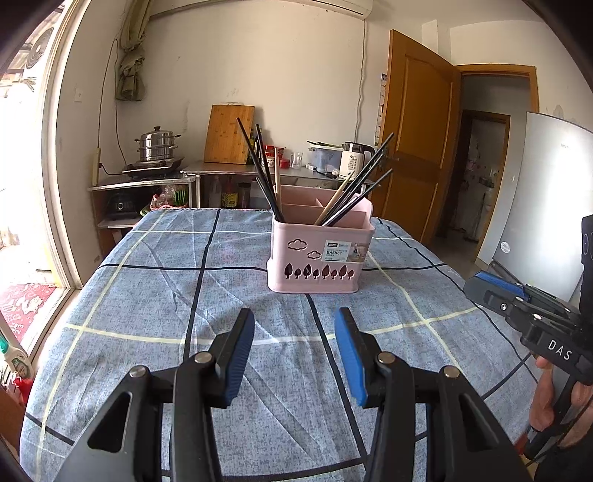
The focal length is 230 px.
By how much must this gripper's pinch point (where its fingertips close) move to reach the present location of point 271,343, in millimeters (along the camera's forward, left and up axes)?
(121, 25, -68)

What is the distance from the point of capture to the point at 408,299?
348 mm

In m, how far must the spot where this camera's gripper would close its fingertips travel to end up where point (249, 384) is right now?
0.123

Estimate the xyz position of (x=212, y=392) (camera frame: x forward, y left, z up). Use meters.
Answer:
(0.062, 0.027, -0.046)

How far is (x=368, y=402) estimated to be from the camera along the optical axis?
62 mm

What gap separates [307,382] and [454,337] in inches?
9.58

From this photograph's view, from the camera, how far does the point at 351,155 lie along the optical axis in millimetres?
1257

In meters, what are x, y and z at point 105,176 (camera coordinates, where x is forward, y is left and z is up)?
(1.051, 1.232, 0.515)

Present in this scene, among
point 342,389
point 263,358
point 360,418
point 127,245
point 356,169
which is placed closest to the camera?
point 360,418

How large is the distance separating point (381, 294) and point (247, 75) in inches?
66.62

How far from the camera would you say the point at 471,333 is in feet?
0.905

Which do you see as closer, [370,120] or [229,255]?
[229,255]

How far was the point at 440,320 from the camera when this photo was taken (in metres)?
0.303

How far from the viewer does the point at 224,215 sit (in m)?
0.584

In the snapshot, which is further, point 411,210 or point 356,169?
point 411,210

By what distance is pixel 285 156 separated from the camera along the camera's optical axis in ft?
5.193

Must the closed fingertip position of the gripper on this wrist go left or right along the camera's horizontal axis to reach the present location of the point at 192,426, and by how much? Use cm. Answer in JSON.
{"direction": "left", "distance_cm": 2.8}

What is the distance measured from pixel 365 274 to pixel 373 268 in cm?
3.1

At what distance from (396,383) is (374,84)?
2.086 meters

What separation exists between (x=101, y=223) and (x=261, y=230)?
1.308 meters

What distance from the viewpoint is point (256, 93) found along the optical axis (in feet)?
4.366

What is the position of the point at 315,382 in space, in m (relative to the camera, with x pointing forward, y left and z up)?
(0.211, -0.024, -0.132)

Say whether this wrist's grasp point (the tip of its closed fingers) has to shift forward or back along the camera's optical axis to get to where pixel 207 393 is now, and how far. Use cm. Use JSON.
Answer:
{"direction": "back", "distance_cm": 6.9}

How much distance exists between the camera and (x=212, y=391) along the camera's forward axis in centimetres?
6.3

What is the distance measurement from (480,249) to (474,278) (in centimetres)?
309.5

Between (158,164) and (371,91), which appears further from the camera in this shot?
(371,91)

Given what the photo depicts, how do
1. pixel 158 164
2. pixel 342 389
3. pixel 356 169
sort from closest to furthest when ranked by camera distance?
pixel 342 389, pixel 158 164, pixel 356 169
